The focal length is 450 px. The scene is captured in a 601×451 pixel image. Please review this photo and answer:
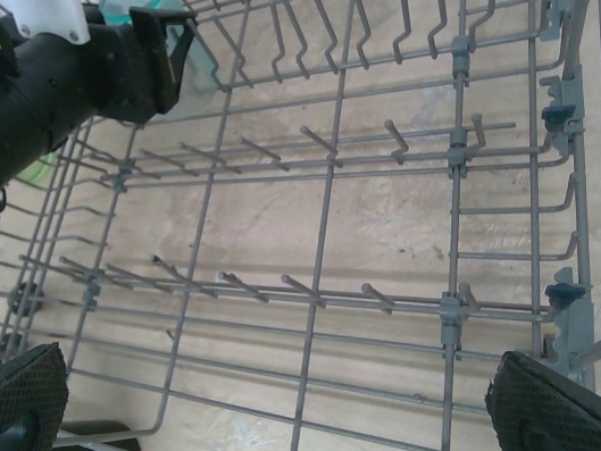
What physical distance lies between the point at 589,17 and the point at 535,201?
0.152m

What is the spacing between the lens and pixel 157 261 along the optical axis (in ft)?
1.331

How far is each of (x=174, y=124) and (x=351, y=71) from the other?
0.196m

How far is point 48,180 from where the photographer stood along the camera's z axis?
20.90 inches

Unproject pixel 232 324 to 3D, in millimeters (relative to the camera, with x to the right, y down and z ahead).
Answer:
(-55, 80, 359)

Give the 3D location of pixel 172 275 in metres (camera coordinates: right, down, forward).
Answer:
(-0.115, 0.045, 0.393)

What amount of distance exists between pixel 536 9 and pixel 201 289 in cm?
33.8

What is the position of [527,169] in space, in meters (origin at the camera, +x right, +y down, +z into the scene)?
(0.155, -0.038, 0.314)

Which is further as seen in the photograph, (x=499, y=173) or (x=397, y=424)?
(x=499, y=173)

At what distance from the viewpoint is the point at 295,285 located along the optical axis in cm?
33.5

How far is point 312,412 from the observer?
1.027ft

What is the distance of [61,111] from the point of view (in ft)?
0.842

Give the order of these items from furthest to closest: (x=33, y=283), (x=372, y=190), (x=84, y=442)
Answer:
(x=33, y=283), (x=372, y=190), (x=84, y=442)

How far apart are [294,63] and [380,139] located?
13.3 centimetres

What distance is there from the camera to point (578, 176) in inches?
8.83

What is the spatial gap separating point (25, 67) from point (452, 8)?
13.01 inches

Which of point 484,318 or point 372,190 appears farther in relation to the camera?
point 372,190

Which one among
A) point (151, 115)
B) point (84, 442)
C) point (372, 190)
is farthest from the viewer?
point (372, 190)

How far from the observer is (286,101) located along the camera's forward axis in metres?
0.419

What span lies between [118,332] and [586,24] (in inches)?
17.84

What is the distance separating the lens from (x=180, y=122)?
46.2cm

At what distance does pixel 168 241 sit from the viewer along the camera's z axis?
41.9cm

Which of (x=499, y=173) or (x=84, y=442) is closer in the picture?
(x=84, y=442)
